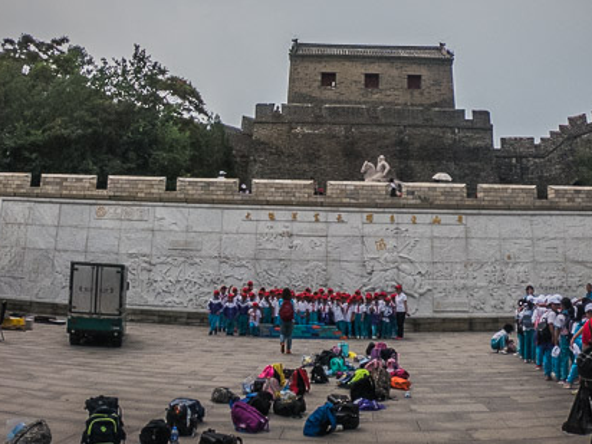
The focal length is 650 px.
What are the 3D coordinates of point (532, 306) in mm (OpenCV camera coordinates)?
(4378, 1547, 11946)

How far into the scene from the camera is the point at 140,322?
1971 centimetres

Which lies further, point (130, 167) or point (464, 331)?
point (130, 167)

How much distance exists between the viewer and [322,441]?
6.50 metres

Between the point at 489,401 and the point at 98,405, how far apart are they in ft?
16.2

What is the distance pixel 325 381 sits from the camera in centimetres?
998

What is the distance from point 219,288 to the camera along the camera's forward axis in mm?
19625

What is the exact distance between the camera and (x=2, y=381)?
9058mm

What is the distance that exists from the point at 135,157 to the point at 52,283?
6.05 metres

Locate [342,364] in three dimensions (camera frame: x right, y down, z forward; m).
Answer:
(0.78, 2.26, 10.81)

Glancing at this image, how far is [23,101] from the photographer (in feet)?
80.5

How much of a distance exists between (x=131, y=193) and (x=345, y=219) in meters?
6.66

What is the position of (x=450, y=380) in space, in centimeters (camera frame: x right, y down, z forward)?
(244, 244, 1037)

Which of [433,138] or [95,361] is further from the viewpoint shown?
[433,138]

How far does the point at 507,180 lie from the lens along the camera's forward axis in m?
31.9

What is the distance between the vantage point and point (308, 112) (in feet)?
104

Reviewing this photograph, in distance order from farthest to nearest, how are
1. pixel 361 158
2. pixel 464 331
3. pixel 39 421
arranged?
1. pixel 361 158
2. pixel 464 331
3. pixel 39 421

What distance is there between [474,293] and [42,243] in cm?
1323

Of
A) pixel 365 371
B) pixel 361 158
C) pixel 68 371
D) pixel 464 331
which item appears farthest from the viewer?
pixel 361 158

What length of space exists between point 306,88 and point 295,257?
16.7 metres

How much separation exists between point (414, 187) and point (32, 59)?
2191 cm

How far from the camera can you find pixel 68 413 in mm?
7385

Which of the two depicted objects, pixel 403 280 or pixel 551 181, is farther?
pixel 551 181
